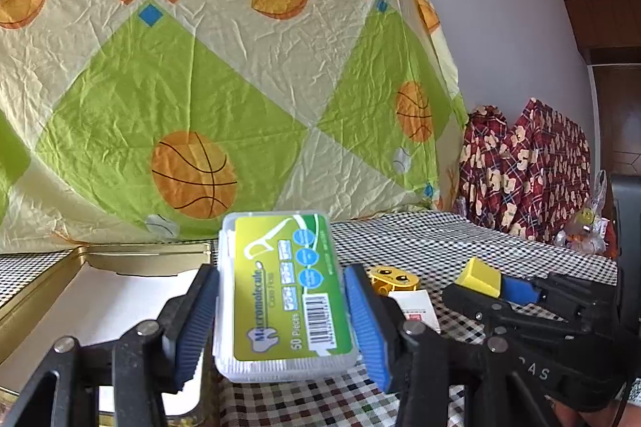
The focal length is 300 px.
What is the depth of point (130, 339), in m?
0.070
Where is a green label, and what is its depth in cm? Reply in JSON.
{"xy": [290, 306], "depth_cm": 10.6}
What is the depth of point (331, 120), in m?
0.602
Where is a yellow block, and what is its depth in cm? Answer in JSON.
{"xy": [481, 278], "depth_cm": 15.9}
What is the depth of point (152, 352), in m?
0.069
